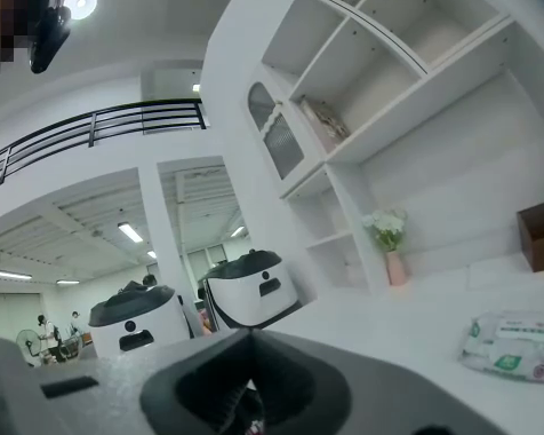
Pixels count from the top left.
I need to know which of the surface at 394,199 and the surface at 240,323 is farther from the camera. surface at 240,323
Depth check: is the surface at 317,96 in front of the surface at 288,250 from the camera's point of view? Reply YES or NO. YES
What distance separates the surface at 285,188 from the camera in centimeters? 78.8
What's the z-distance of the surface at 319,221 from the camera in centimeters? 86.2
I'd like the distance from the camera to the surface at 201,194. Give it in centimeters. 301.1
